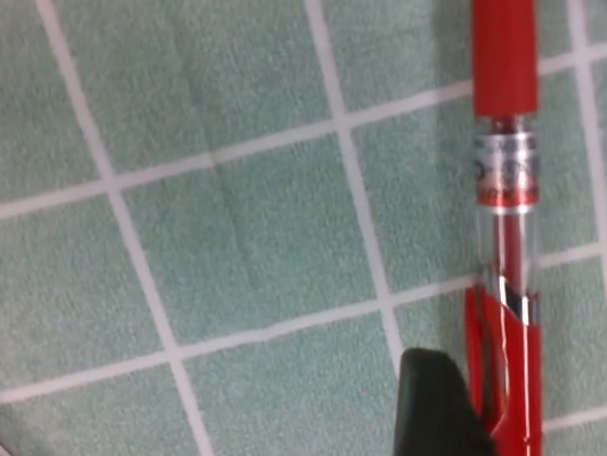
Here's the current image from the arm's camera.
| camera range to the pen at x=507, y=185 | 0.150 metres |
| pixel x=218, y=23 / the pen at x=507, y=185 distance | 0.071 metres |
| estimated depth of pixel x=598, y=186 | 0.169 metres |
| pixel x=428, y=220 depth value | 0.170 metres |
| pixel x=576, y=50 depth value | 0.163 metres |
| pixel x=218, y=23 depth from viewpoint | 0.160 metres |
